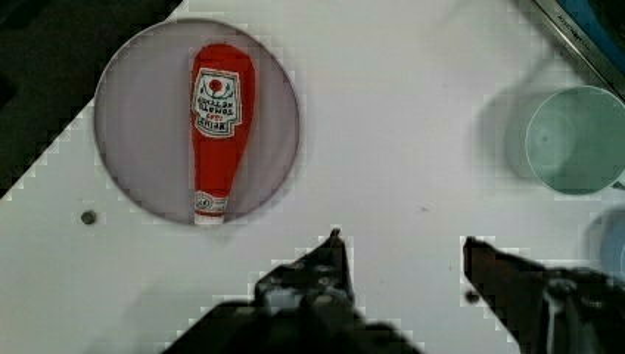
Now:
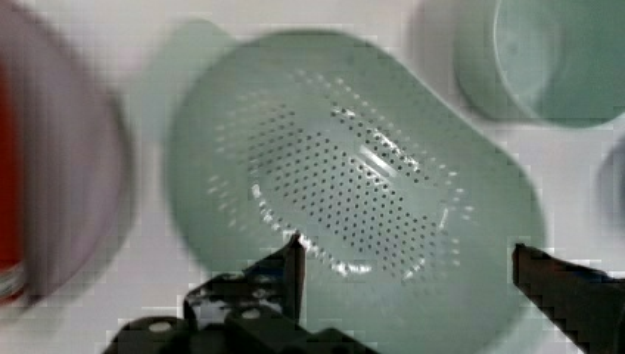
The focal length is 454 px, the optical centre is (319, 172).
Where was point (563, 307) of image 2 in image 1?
on the gripper
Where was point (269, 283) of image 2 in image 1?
on the gripper
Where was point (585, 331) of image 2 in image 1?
on the gripper
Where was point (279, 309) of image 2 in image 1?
on the gripper
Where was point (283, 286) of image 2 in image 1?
on the gripper
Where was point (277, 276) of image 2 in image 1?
on the gripper
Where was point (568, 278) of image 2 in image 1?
on the gripper
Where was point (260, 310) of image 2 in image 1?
on the gripper
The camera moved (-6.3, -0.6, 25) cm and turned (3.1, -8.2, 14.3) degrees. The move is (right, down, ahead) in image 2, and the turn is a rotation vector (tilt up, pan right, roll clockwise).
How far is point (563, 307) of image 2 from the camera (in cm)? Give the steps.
In image 1: it moves with the camera, so can't triangulate
Estimated depth ≈ 14.1 cm
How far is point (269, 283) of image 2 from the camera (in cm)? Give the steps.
In image 1: it moves with the camera, so can't triangulate
Estimated depth ≈ 12.2 cm
